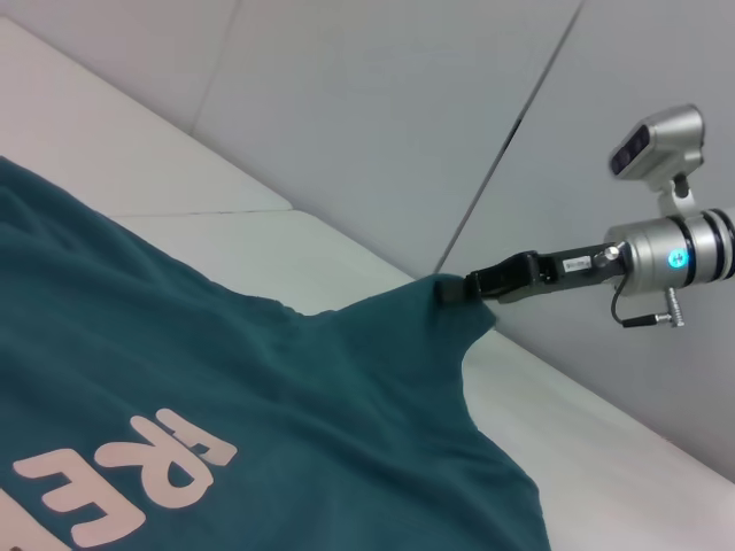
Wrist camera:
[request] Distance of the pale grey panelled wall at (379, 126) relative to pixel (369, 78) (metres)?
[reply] 0.056 m
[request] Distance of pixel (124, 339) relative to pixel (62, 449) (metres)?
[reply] 0.106 m
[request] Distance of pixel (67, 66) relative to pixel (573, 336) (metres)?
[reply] 0.720 m
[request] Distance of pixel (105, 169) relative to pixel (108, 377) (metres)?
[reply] 0.342 m
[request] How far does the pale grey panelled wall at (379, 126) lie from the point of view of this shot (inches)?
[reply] 32.1 in
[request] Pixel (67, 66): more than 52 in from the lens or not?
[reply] no
